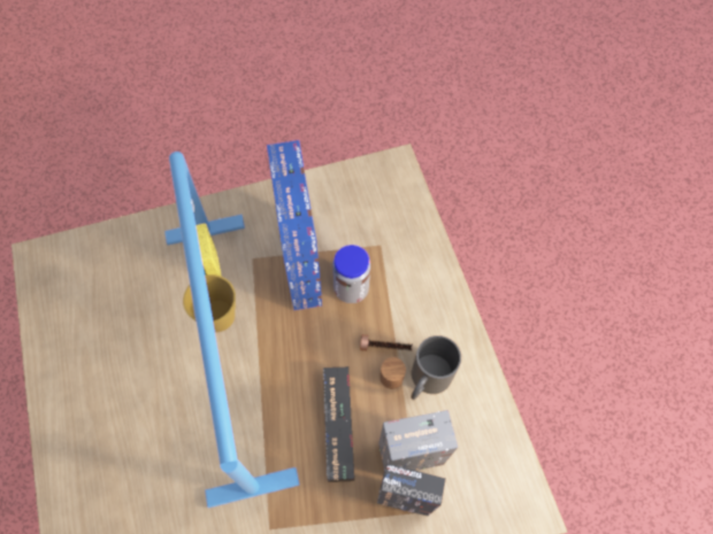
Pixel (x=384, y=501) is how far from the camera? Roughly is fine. Somewhere near 1.1 meters.
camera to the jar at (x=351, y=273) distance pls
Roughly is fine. About 1.2 meters.
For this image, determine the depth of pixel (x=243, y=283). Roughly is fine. It's roughly 1.3 meters from the lens.
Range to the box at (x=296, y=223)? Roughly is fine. Close to 1.1 meters.
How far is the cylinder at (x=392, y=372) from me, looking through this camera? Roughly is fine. Depth: 1.2 meters.
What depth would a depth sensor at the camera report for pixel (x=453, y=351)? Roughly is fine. Looks like 1.2 meters.
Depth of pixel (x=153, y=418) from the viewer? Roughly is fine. 1.2 meters or so.
